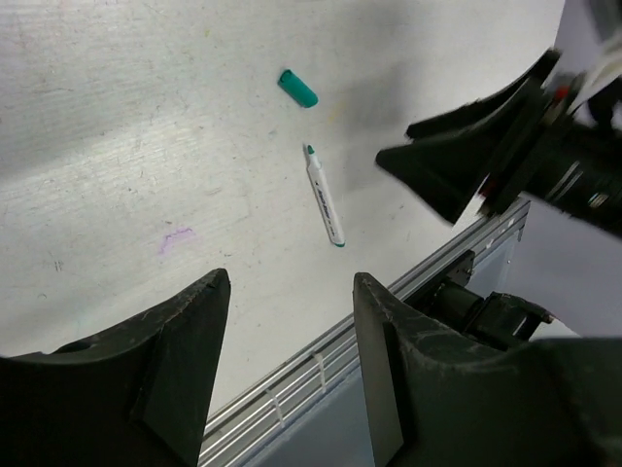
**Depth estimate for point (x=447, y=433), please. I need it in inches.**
2.3 in

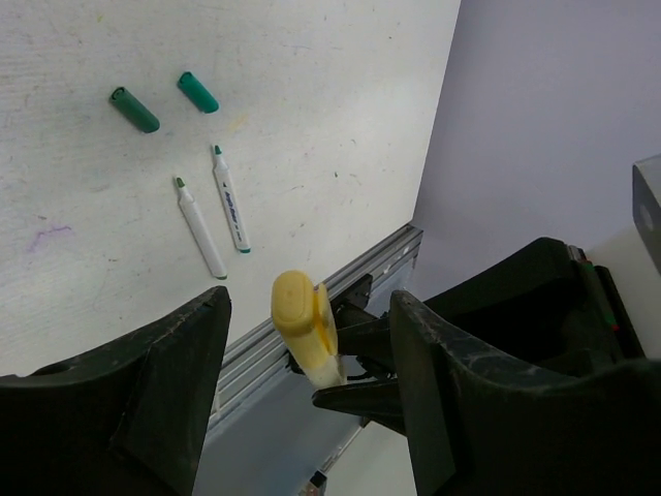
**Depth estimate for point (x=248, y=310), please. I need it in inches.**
17.4 in

